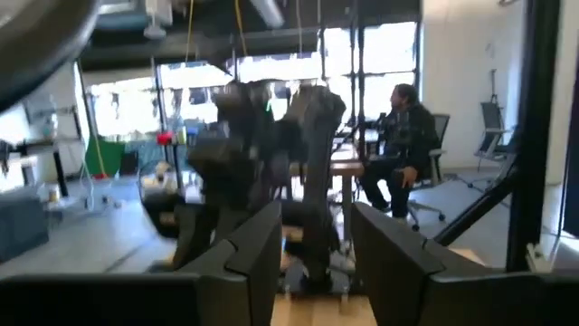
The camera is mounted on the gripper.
The camera sees pixel (518, 167) at a depth of 48 centimeters.
The camera sees pixel (537, 199) at a depth of 48 centimeters.
The camera sees pixel (366, 208) at a depth of 10 centimeters.
The camera sees pixel (495, 115) at a depth of 379 centimeters.
The camera sees pixel (131, 110) at a depth of 444 centimeters.
The camera sees pixel (385, 80) at a depth of 388 centimeters.
Relative to the camera, pixel (241, 20) sits at a depth of 390 centimeters.
Between pixel (518, 167) and pixel (385, 80), the distance is 369 centimeters.
